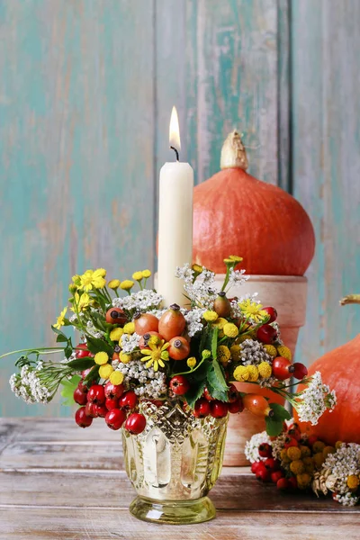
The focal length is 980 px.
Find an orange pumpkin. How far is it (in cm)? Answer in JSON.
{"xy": [248, 220], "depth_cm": 82.1}
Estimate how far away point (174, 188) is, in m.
0.666
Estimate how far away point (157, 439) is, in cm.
64.8
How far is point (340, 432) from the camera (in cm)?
74.9
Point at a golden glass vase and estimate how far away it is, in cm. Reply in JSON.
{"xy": [174, 463], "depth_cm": 64.7}
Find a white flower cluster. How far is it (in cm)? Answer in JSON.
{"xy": [315, 400], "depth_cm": 61.9}
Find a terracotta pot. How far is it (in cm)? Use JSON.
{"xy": [289, 334], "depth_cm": 82.9}
